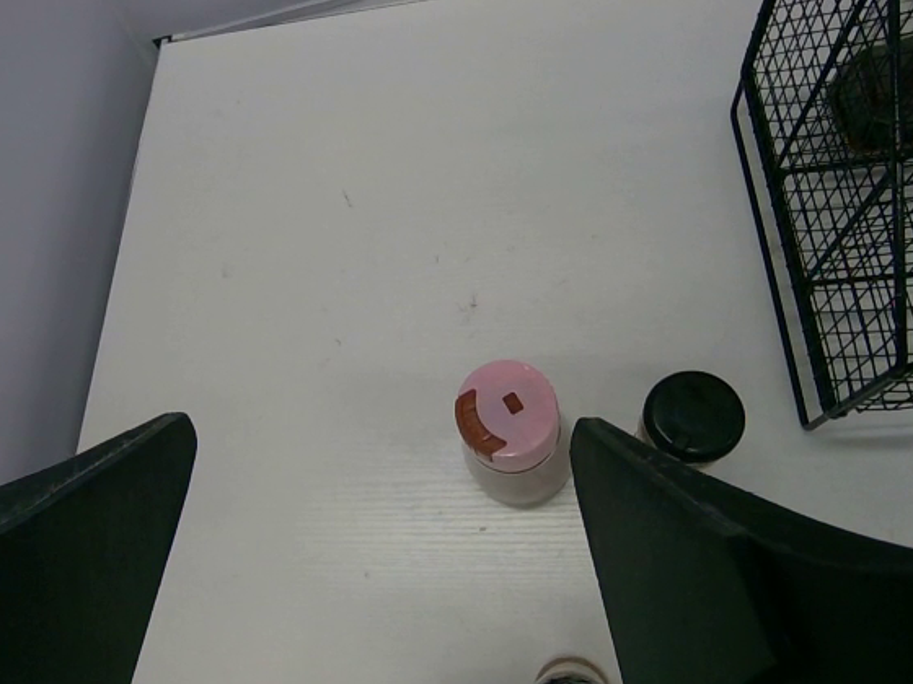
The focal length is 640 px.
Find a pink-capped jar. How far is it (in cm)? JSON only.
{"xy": [507, 417], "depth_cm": 28.5}
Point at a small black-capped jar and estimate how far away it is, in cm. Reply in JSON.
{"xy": [693, 417], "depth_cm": 26.9}
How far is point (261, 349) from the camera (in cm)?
44.9
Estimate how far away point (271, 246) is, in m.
0.477
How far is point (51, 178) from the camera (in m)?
0.484
